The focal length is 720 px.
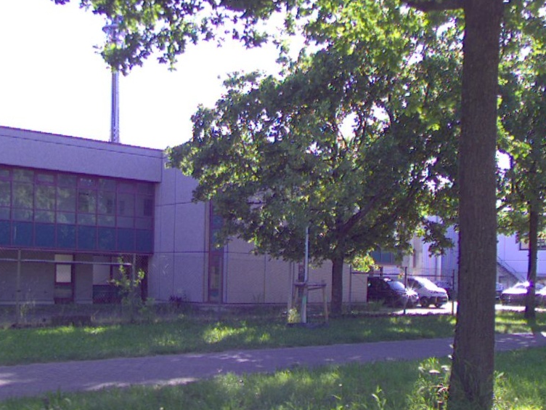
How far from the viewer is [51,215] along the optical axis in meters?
36.8

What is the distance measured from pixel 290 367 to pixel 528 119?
15.2m

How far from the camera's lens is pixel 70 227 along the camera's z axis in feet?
113

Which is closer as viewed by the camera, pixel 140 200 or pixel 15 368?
pixel 15 368

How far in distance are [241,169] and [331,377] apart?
55.0 feet

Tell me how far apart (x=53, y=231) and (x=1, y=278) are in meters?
3.59

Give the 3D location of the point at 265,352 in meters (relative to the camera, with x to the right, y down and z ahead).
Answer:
(-0.14, 2.37, 11.97)

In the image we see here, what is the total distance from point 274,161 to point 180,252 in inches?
552

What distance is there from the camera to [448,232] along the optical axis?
74.5 m

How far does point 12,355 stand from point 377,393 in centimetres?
532

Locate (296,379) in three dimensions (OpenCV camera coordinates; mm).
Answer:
(283, 2027, 8653)

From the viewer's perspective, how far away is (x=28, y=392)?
7.35 m

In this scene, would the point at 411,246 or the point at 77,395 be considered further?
the point at 411,246

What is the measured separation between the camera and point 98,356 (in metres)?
10.5

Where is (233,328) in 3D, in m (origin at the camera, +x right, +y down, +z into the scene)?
(-0.87, 2.56, 15.48)

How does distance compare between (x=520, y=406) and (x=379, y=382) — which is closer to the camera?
(x=520, y=406)

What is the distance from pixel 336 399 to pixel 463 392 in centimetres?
132

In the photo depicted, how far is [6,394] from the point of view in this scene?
699 centimetres

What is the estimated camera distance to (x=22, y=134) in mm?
32539

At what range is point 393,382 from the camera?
28.9 ft

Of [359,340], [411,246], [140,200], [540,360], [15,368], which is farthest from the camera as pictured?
[140,200]

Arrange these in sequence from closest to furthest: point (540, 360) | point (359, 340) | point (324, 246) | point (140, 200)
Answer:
1. point (540, 360)
2. point (359, 340)
3. point (324, 246)
4. point (140, 200)

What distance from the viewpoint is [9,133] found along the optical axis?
32.1m
